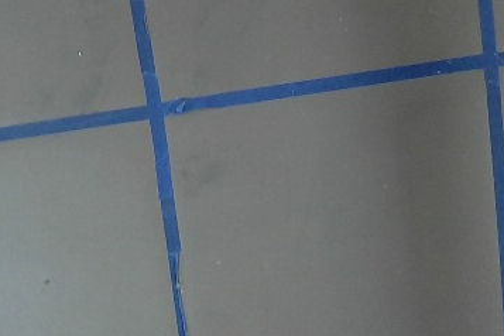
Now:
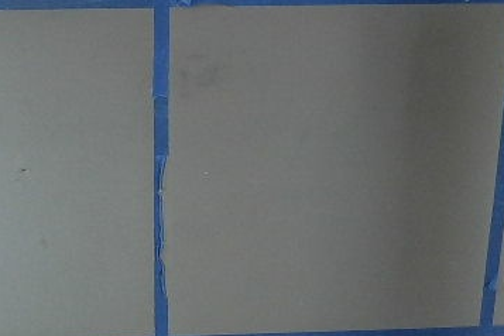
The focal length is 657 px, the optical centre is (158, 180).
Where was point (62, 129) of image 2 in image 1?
[79, 239]
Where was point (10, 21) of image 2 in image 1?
[20, 148]
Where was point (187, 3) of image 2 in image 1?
[179, 111]
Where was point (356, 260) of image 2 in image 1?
[375, 327]
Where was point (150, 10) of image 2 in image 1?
[146, 122]
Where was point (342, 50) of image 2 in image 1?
[329, 132]
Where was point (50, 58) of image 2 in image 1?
[60, 176]
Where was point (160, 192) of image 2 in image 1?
[177, 286]
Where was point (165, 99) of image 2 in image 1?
[171, 199]
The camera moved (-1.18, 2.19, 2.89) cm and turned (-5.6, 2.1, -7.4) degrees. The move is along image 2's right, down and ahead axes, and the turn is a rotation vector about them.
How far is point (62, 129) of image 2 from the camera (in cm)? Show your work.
Match in image 1: (79, 239)
Lens distortion: small
With the camera's turn undone = (79, 239) rotated by (5.6, -2.1, 7.4) degrees = (52, 163)
Parallax in y = 163 - 129 = 34 px
Pixels from centre = 163 - 180 = -17 px
Depth = (focal length * move down - pixels from centre * move ahead) / parallax = (657 * 2.19 - (-17) * 2.89) / 34 = (1438.83 - (-49.13)) / 34 = 1487.96 / 34 = 43.8 cm
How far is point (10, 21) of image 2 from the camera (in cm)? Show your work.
Match in image 1: (20, 148)
Lens distortion: small
With the camera's turn undone = (20, 148) rotated by (5.6, -2.1, 7.4) degrees = (3, 63)
Parallax in y = 63 - 21 = 42 px
Pixels from centre = 63 - 180 = -117 px
Depth = (focal length * move down - pixels from centre * move ahead) / parallax = (657 * 2.19 - (-117) * 2.89) / 42 = (1438.83 - (-338.13)) / 42 = 1776.96 / 42 = 42.3 cm
